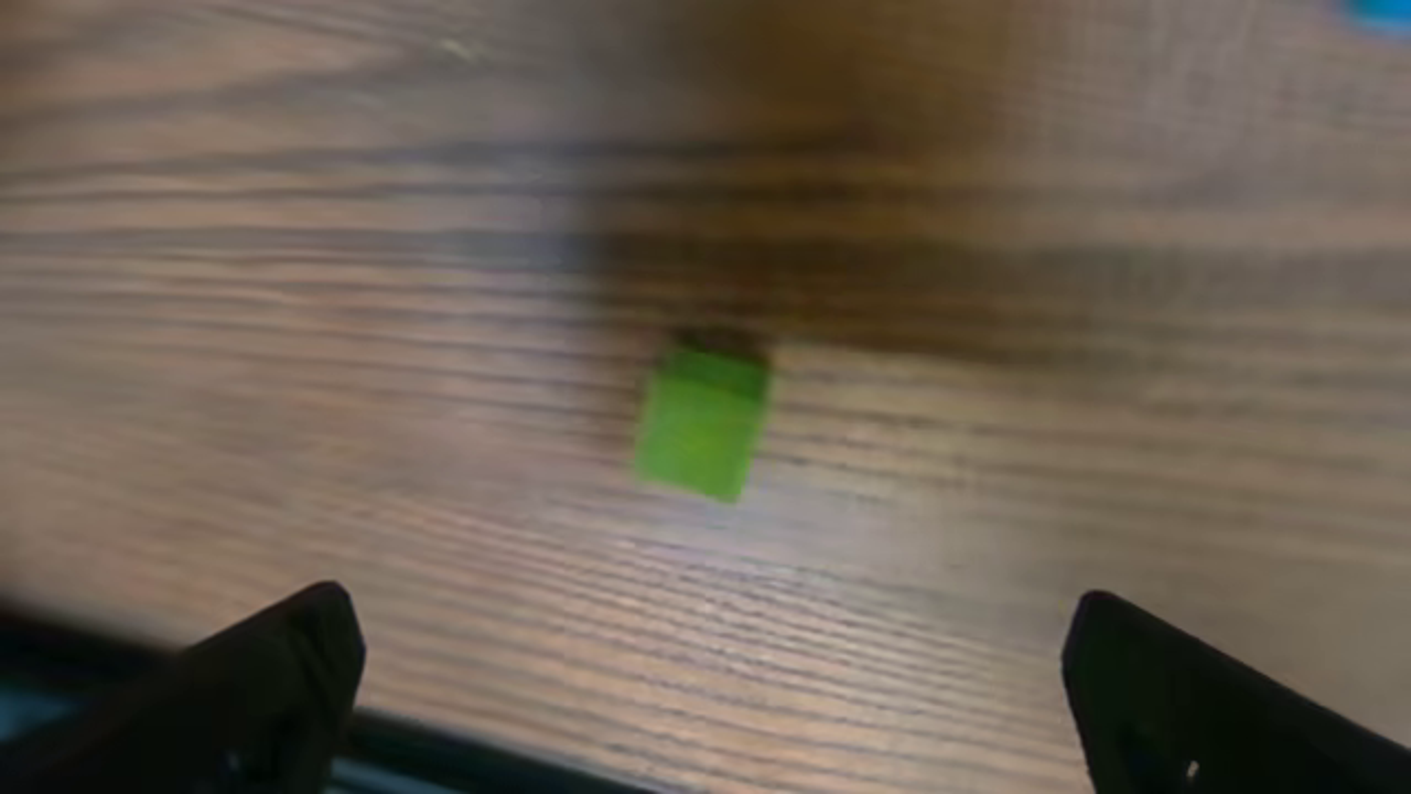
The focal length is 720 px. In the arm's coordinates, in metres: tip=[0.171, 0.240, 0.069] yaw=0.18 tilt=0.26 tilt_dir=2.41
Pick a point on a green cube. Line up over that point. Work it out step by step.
Green cube: at (702, 422)
Spot straight below the gripper: (754, 462)
Gap right in the picture ~ -0.012 m
Gap up in the picture ~ 0.009 m
Picture right, in the arm's axes = (cos(yaw), sin(yaw)) = (cos(0.18), sin(0.18)) = (0.984, 0.179)
Picture up, in the arm's axes = (-sin(yaw), cos(yaw)) = (-0.179, 0.984)
Move = gap right * picture right + gap up * picture up = -0.012 * (0.984, 0.179) + 0.009 * (-0.179, 0.984) = (-0.013, 0.007) m
New position = tip + move = (0.171, 0.240) + (-0.013, 0.007) = (0.158, 0.247) m
Distance to move = sqrt((-0.013)**2 + 0.007**2) = 0.015 m
Already lined up (within 0.02 m)? 0.015 < 0.02, so yes
